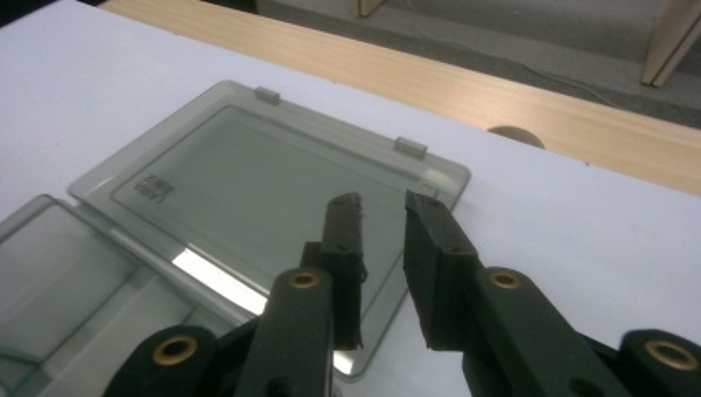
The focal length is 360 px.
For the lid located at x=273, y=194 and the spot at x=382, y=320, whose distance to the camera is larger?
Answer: The more distant is the lid located at x=273, y=194.
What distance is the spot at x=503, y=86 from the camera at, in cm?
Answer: Approximately 32.6 centimeters.
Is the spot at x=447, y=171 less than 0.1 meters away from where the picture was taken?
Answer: no
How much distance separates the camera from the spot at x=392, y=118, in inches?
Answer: Its depth is about 10.9 inches.
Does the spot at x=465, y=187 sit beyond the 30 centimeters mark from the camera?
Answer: no
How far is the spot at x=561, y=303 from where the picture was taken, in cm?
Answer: 18.4 centimeters or so.
